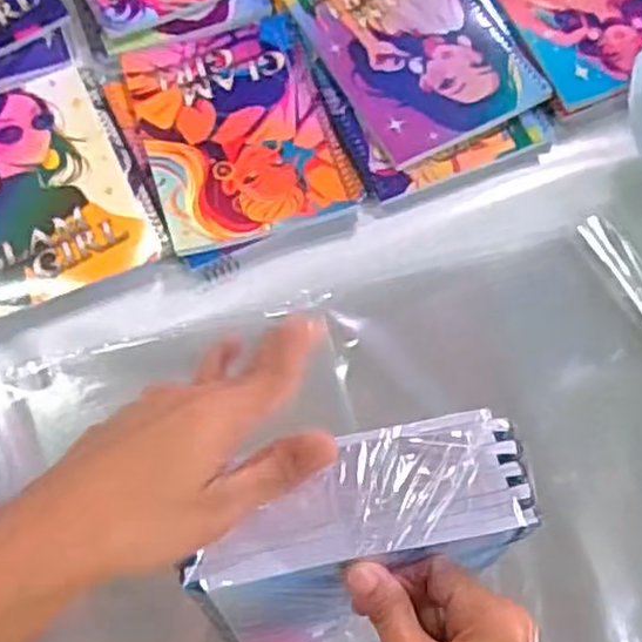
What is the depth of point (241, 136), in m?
0.63
